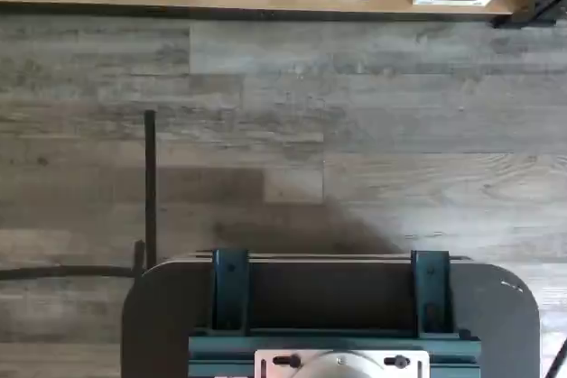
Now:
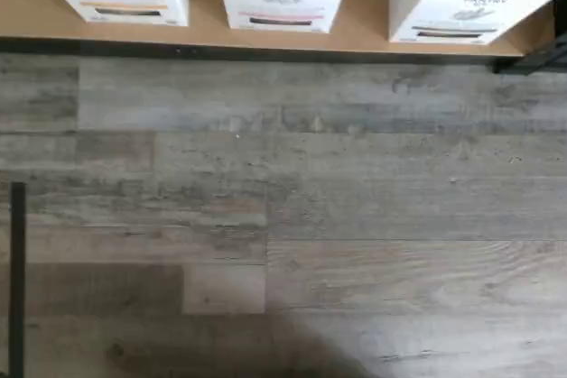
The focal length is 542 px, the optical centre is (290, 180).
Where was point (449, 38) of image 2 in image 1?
[456, 1]
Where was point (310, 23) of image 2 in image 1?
out of view
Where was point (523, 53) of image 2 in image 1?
[512, 12]
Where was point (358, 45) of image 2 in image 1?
[391, 7]
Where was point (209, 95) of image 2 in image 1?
[281, 47]
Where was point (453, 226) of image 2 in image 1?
[460, 143]
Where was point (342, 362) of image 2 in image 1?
[377, 238]
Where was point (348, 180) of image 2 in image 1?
[382, 109]
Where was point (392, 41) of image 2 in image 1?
[414, 3]
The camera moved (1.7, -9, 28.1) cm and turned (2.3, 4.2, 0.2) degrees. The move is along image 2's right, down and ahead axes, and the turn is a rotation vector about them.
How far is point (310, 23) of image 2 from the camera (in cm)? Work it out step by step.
In image 1: out of view, so can't triangulate
Depth by eye ≈ 62.1 cm
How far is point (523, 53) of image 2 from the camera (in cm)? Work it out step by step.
In image 1: (512, 12)
Lens distortion: small
With the camera's turn undone = (512, 12) rotated by (-2.3, -4.2, -0.2) degrees = (464, 39)
Shift in x = 464 - 523 = -59 px
Pixels from centre = 464 - 290 = 174 px
Depth = (focal length · move right - pixels from centre · move ahead) / shift = (542 · 1.7 - 174 · 28.1) / (-59) = (921.4 - 4889.4) / (-59) = -3968 / (-59) = 67.3 cm
